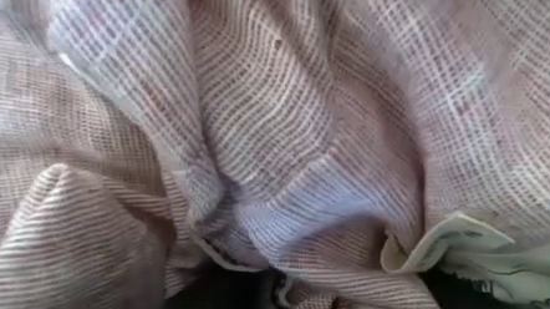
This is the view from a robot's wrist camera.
Give the straight-line distance between the pink garment at pixel (326, 302) and the tool tip. Answer in inches. Number only.
1.0
